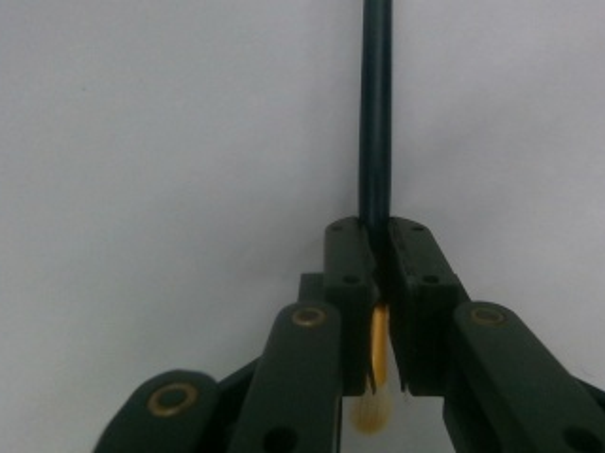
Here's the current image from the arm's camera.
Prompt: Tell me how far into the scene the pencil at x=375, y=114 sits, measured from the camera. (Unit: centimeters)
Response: 8.9 centimeters.

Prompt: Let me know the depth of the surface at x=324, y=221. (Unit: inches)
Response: 4.7 inches.

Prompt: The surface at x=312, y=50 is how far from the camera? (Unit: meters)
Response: 0.113 meters.

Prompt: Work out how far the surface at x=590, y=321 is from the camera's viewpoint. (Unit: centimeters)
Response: 12.6 centimeters.

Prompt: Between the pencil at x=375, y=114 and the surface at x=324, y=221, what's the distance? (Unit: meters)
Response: 0.039 meters.

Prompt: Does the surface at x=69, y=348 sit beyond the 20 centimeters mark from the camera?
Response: No.

